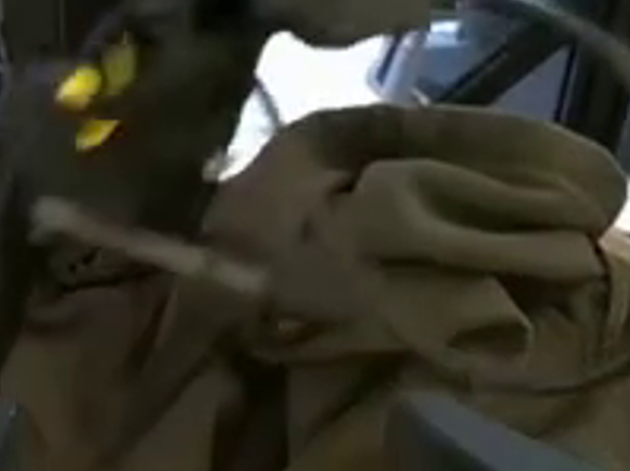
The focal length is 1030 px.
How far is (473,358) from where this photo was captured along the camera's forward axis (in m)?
0.504

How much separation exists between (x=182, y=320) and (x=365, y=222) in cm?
9.7

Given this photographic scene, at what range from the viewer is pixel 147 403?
0.470 m

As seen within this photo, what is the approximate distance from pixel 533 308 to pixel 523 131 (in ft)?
0.304

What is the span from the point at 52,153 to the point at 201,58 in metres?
0.062

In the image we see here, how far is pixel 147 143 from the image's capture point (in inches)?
13.92

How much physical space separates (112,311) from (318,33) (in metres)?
0.217

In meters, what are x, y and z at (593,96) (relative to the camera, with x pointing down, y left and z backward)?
(-0.102, -0.198, -0.825)

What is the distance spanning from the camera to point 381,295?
1.622 ft

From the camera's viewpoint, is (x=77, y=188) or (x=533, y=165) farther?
(x=533, y=165)

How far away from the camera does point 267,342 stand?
0.470 m

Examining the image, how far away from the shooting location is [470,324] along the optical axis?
49.8 centimetres

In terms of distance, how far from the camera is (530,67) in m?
0.831

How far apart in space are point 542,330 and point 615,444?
0.061 metres

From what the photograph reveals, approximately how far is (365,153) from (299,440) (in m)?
0.156

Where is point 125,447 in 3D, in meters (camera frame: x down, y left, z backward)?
(0.099, 0.089, -0.471)

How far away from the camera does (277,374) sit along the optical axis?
47.9cm

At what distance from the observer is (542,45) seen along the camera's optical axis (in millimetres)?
823

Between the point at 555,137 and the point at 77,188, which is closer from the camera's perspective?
the point at 77,188

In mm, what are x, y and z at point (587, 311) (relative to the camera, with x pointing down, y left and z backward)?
(38, -127, -538)
